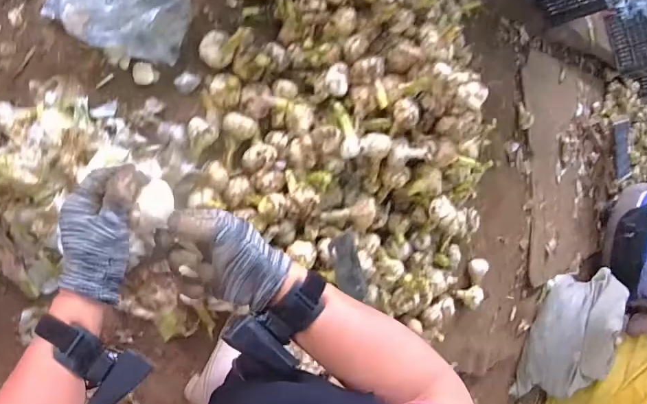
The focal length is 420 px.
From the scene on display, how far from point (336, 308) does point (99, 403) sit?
0.725 ft

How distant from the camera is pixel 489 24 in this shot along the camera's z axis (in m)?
1.036

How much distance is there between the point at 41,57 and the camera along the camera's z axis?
486 mm

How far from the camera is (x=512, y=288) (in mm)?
1126

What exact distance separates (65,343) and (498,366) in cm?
119.2

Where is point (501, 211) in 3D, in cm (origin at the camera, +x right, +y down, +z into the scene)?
(48.8, 3.8, 107.5)

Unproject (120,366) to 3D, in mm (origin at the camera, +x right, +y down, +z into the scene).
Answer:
(-158, 144, 305)

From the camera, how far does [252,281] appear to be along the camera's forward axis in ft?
1.195

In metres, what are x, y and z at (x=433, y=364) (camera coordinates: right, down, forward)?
(0.109, 0.149, 0.365)

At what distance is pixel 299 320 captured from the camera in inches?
14.83

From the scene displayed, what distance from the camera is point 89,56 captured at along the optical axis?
20.70 inches

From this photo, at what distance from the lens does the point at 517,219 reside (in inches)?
43.70

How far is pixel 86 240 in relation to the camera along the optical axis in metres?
0.290

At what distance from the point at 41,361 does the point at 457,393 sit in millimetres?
352

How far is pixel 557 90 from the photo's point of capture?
4.146 ft
